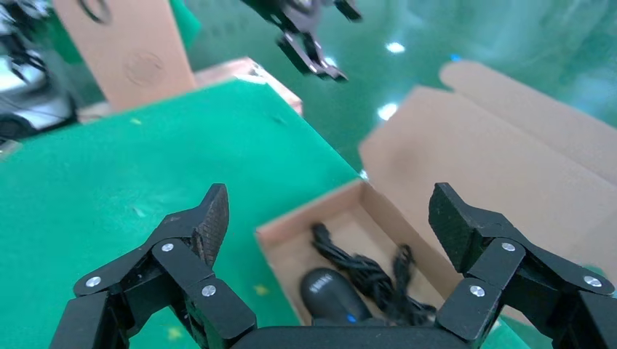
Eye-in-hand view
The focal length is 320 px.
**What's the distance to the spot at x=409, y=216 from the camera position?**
15.9 inches

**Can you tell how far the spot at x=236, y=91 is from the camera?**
28.3 inches

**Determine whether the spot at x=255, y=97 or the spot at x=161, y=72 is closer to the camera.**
the spot at x=255, y=97

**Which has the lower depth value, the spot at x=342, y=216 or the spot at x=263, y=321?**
the spot at x=263, y=321

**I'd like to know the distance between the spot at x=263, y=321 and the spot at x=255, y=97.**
19.1 inches

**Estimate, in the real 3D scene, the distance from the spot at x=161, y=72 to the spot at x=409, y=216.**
51.4 inches

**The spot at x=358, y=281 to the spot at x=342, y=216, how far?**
4.3 inches

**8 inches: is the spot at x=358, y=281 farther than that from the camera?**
yep

